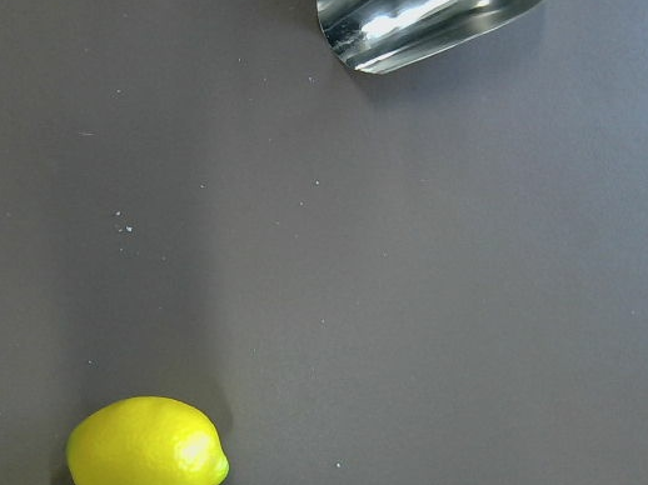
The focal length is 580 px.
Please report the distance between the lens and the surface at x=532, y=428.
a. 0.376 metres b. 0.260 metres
a. 0.376 metres
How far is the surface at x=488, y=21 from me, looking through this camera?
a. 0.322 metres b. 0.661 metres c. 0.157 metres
a. 0.322 metres
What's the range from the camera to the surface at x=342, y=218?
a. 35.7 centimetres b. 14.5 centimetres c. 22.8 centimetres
a. 35.7 centimetres
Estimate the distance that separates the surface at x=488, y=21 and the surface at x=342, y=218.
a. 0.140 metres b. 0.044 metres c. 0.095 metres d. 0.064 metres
a. 0.140 metres
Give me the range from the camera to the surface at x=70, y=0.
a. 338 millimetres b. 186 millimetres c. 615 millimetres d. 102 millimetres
a. 338 millimetres
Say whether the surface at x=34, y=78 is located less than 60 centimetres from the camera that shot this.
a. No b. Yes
b. Yes
